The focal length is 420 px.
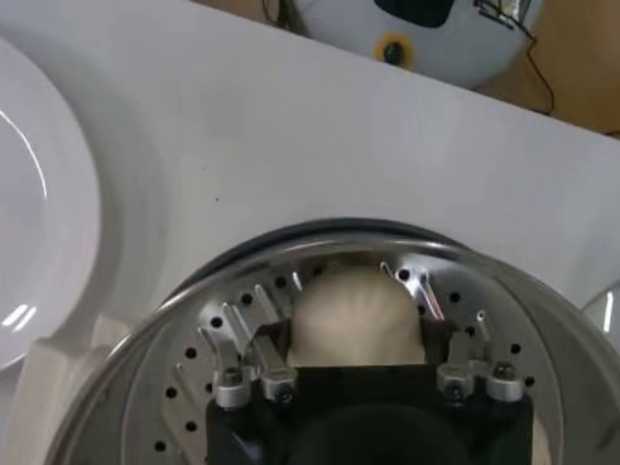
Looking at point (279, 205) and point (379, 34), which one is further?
point (379, 34)

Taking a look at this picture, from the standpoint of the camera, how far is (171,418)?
27.5cm

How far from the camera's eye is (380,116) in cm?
37.7

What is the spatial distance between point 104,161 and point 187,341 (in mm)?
203

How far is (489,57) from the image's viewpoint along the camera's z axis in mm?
865

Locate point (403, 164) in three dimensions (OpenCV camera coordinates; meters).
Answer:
(0.087, -0.063, 0.383)

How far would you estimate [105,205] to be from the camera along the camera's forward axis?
39.1cm

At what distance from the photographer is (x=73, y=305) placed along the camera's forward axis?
0.376 metres

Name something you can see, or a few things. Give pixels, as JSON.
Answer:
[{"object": "baozi", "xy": [356, 319]}]

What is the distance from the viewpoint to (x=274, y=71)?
374mm

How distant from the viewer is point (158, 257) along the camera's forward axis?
397mm

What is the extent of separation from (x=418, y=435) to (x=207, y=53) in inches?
13.90

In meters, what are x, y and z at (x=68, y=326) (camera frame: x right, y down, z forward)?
(-0.224, 0.088, 0.405)

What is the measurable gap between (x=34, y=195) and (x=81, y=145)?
7.0 centimetres

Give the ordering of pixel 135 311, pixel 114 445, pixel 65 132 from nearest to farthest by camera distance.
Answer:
pixel 114 445, pixel 65 132, pixel 135 311

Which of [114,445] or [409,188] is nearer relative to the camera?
[114,445]

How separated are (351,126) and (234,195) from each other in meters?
0.124

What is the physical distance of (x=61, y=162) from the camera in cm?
37.2
